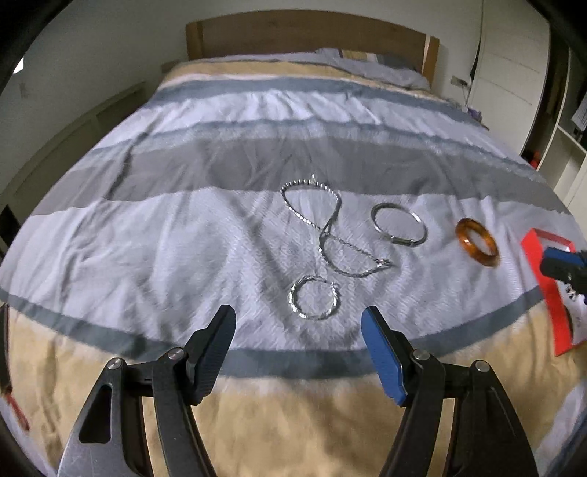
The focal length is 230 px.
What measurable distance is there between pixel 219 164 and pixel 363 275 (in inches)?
9.79

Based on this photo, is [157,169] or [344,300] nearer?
[344,300]

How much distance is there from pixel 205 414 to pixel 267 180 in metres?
0.26

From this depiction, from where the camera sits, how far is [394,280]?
0.636 feet

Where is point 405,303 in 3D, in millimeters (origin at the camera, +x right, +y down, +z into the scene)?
(95, 47, 180)

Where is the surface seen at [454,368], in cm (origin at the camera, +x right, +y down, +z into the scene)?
(6.2, 4.6, 6.4)

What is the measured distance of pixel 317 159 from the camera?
1.032 feet

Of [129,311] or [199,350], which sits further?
[129,311]

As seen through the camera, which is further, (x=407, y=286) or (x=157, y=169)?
(x=157, y=169)

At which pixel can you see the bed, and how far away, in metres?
(165, 235), 0.214 metres

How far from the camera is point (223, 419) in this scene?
4.61 inches

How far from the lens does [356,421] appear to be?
0.12 meters

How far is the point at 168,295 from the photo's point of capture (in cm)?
17.3

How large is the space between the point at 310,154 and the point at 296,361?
11.33 inches

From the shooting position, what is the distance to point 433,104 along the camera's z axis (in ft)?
2.63

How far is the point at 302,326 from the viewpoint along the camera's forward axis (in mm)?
168

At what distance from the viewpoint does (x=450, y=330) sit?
16.2 centimetres

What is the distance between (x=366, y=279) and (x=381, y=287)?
0.63 inches

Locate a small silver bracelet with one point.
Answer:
[315, 298]
